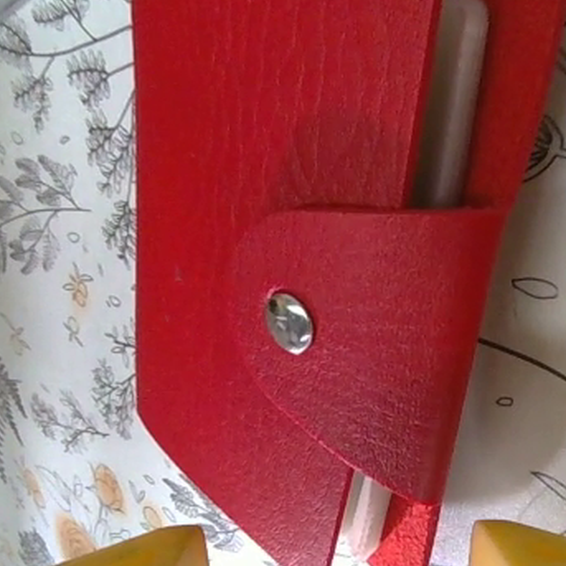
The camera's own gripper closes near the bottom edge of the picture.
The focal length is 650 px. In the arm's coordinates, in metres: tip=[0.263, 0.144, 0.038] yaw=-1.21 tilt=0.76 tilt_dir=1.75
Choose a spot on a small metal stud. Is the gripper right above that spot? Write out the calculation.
Small metal stud: pixel (287, 317)
Spot straight below the gripper: (414, 497)
Offset right in the image ~ -0.015 m
Offset up in the image ~ 0.031 m
Image right, in the arm's axes = (cos(yaw), sin(yaw)) = (cos(-1.21), sin(-1.21)) = (0.353, -0.936)
Image up, in the arm's axes = (-sin(yaw), cos(yaw)) = (0.936, 0.353)
Move = offset right * image right + offset up * image up = -0.015 * (0.353, -0.936) + 0.031 * (0.936, 0.353) = (0.024, 0.025) m
Target = tip + move = (0.263, 0.144) + (0.024, 0.025) = (0.287, 0.169) m
Distance to move = sqrt(0.024**2 + 0.025**2) = 0.035 m
Lined up (within 0.02 m)? 0.035 >= 0.02, so no
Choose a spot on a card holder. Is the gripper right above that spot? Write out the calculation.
Card holder: pixel (287, 37)
Spot straight below the gripper: (414, 497)
Offset right in the image ~ -0.015 m
Offset up in the image ~ 0.071 m
Image right, in the arm's axes = (cos(yaw), sin(yaw)) = (cos(-1.21), sin(-1.21)) = (0.353, -0.936)
Image up, in the arm's axes = (-sin(yaw), cos(yaw)) = (0.936, 0.353)
Move = offset right * image right + offset up * image up = -0.015 * (0.353, -0.936) + 0.071 * (0.936, 0.353) = (0.061, 0.039) m
Target = tip + move = (0.263, 0.144) + (0.061, 0.039) = (0.324, 0.183) m
Distance to move = sqrt(0.061**2 + 0.039**2) = 0.072 m
Lined up (within 0.02 m)? 0.072 >= 0.02, so no
